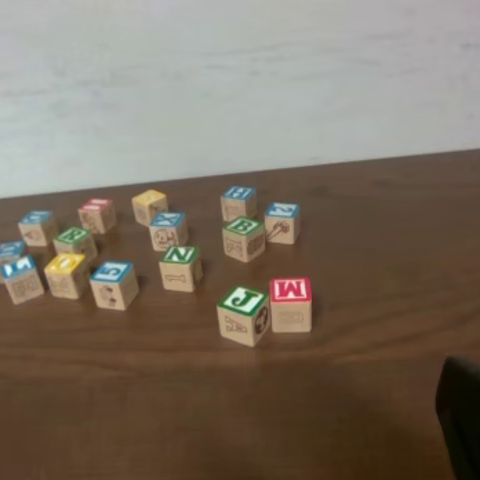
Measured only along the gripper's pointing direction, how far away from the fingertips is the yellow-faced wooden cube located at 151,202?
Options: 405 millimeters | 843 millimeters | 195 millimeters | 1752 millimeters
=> 405 millimeters
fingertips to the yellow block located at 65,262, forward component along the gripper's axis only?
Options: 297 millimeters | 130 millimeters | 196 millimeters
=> 297 millimeters
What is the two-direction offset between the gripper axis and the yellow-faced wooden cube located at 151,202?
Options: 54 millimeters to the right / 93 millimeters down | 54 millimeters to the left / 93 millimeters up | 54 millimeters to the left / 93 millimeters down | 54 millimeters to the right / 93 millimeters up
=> 54 millimeters to the left / 93 millimeters down
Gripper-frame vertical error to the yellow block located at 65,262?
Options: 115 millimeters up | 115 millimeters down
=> 115 millimeters down
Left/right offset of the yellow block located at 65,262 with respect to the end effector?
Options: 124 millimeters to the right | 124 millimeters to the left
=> 124 millimeters to the left
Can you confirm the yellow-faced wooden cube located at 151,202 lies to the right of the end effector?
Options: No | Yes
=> No
